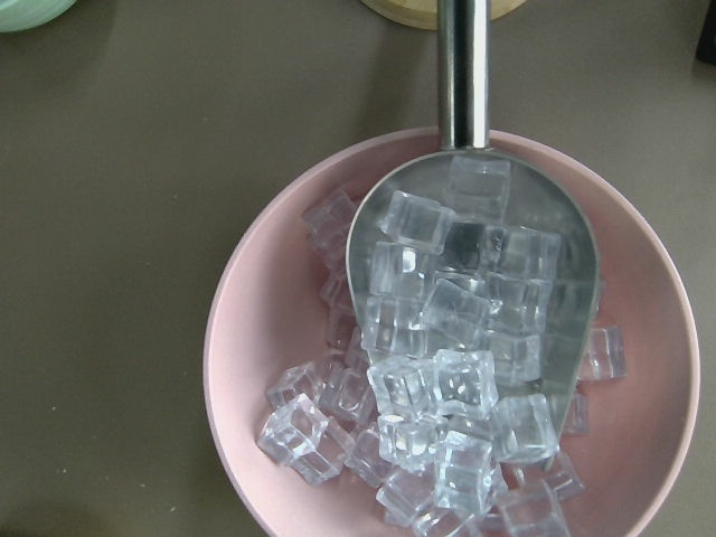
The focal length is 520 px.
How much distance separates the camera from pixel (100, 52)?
The estimated depth of pixel (100, 52) from the camera is 12.8 inches.

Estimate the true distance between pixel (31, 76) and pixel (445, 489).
The straight-line distance between pixel (31, 76) and pixel (445, 489) is 13.6 inches.

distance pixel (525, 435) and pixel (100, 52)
The distance separating pixel (525, 435) and pixel (100, 52) is roughly 13.0 inches.

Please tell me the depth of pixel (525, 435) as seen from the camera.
The range from the camera to pixel (525, 435) is 8.5 inches.

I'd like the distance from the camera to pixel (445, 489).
The range from the camera to pixel (445, 489) is 8.7 inches.

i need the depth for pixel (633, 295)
Seen from the camera, pixel (633, 295) lies at a depth of 9.1 inches.

